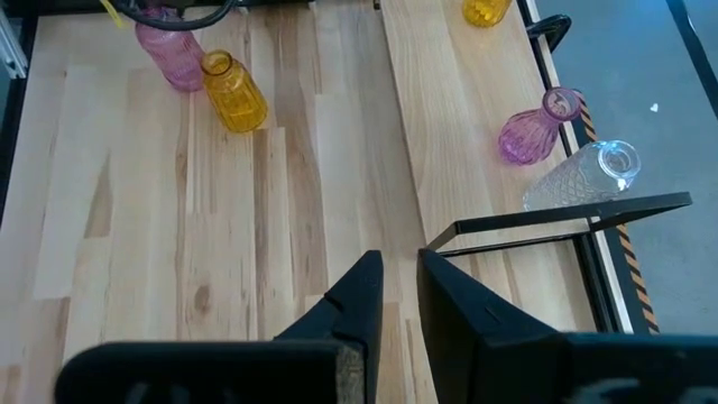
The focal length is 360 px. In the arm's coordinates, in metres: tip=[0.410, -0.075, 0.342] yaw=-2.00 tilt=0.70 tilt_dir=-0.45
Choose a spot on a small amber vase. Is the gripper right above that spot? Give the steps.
Small amber vase: at (232, 91)
Spot straight below the gripper: (371, 313)
Error right in the image ≈ -0.166 m
Error up in the image ≈ 0.246 m
Image right, in the arm's axes = (cos(yaw), sin(yaw)) = (cos(-2.00), sin(-2.00)) = (-0.416, -0.909)
Image up, in the arm's axes = (-sin(yaw), cos(yaw)) = (0.909, -0.416)
Move = error right × image right + error up × image up = -0.166 × (-0.416, -0.909) + 0.246 × (0.909, -0.416) = (0.293, 0.049) m
Target = tip + move = (0.410, -0.075) + (0.293, 0.049) = (0.703, -0.026) m
Distance to move = √(0.293² + 0.049²) = 0.297 m
Lined up (within 0.02 m)? 0.297 ≥ 0.02, so no
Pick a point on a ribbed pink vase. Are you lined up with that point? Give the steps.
Ribbed pink vase: at (530, 132)
Spot straight below the gripper: (371, 313)
Error right in the image ≈ 0.170 m
Error up in the image ≈ 0.182 m
Image right, in the arm's axes = (cos(yaw), sin(yaw)) = (cos(-2.00), sin(-2.00)) = (-0.416, -0.909)
Image up, in the arm's axes = (-sin(yaw), cos(yaw)) = (0.909, -0.416)
Move = error right × image right + error up × image up = 0.170 × (-0.416, -0.909) + 0.182 × (0.909, -0.416) = (0.095, -0.230) m
Target = tip + move = (0.410, -0.075) + (0.095, -0.230) = (0.505, -0.305) m
Distance to move = √(0.095² + (-0.230)²) = 0.249 m
Lined up (within 0.02 m)? 0.249 ≥ 0.02, so no
